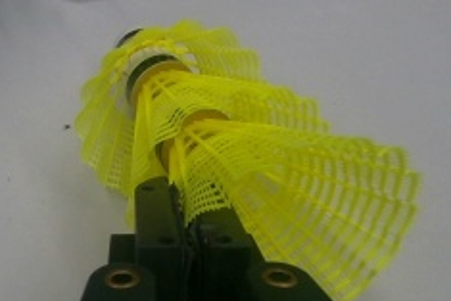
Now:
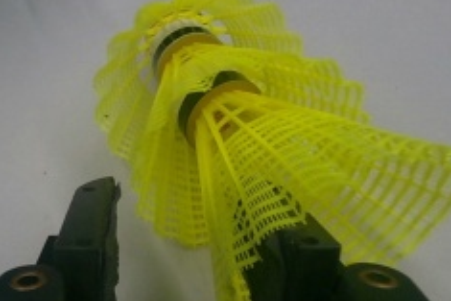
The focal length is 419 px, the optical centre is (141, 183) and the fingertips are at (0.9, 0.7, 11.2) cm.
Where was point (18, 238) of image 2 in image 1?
out of view
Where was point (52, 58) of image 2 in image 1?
[18, 71]
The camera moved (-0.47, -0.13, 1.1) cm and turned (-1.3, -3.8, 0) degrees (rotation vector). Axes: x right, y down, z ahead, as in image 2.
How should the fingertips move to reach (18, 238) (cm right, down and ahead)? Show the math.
Same point in image 1: out of view, so can't triangulate
Depth by eye ≈ 13.6 cm
Right of the camera = (x - centre x) · depth / focal length = (18 - 141) · 13.6 / 419 = -4.0 cm
Down from the camera = (y - centre y) · depth / focal length = (238 - 183) · 13.6 / 419 = 1.8 cm
Offset = (right, down, depth) - fingertips = (-4.0, 1.8, 13.6) - (0.9, 0.7, 11.2) = (-4.9, 1.1, 2.4) cm
Between the fingers? no
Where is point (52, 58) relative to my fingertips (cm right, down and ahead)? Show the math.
Same point in image 1: (18, 71)
Lens distortion: small
With the camera's turn undone = (18, 71) rotated by (1.3, 3.8, 0) degrees = (47, 63)
Parallax in x = 47 - 52 = -5 px, too small to triangulate
Depth by eye ≈ 19.1 cm
Right of the camera = (x - centre x) · depth / focal length = (52 - 141) · 19.1 / 419 = -4.1 cm
Down from the camera = (y - centre y) · depth / focal length = (58 - 183) · 19.1 / 419 = -5.7 cm
Offset = (right, down, depth) - fingertips = (-4.1, -5.7, 19.1) - (0.9, 0.7, 11.2) = (-5.0, -6.4, 7.9) cm
Between the fingers? no
